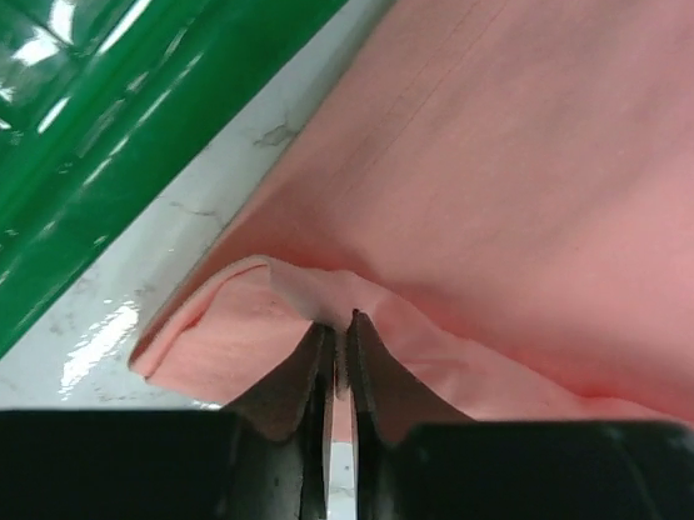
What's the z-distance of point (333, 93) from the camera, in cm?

Approximately 13.5 cm

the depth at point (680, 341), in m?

Approximately 0.240 m

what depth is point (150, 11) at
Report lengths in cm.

Approximately 11.3 cm

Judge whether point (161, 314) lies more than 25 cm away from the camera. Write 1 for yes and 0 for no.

0

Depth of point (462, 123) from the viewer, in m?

Approximately 0.147 m

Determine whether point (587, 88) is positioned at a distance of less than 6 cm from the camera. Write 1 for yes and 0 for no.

0

